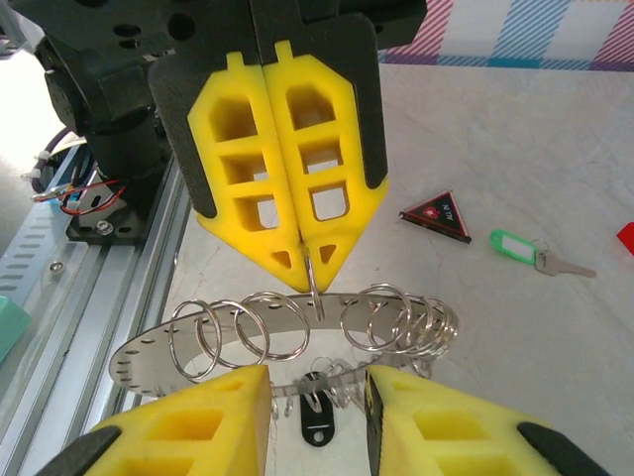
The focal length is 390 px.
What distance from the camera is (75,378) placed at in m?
0.27

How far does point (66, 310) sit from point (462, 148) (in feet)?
1.41

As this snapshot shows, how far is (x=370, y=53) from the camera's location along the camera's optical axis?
0.09 m

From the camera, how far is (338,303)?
11.6 centimetres

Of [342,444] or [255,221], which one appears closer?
[255,221]

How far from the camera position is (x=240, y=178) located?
101 mm

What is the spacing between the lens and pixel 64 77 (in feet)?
0.94

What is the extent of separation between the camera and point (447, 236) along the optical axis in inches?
14.46

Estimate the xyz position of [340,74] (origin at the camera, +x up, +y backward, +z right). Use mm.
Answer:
(38, -89, 6)

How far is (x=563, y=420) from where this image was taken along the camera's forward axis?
0.26m

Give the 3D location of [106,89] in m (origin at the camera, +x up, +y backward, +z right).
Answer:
(0.114, -0.294, -0.157)

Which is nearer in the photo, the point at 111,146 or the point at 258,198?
the point at 258,198

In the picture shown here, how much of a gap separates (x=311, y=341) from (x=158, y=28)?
0.790 feet

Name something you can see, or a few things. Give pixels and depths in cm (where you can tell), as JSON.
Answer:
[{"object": "keyring", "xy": [136, 357]}, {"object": "green key", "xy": [513, 242], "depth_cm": 35.5}]

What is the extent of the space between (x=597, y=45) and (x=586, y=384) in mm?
606

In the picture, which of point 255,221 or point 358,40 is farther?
point 255,221

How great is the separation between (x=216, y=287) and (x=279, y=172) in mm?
243

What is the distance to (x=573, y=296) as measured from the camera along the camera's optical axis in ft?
1.08
